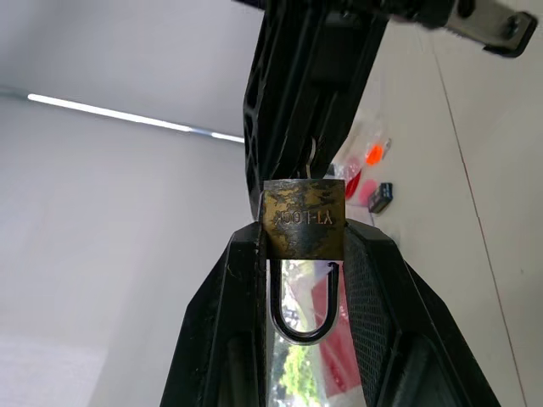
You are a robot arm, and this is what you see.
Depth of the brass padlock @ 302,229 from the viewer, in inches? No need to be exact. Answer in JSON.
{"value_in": 4}
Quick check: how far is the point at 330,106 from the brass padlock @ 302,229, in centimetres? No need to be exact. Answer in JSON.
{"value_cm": 4}
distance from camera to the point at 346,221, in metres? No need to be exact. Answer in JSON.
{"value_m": 0.10}
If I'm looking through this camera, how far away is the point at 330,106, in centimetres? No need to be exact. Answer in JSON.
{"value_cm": 10}
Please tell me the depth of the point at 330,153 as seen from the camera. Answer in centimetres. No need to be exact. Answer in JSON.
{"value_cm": 11}
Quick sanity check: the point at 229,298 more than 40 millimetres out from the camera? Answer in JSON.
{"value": true}
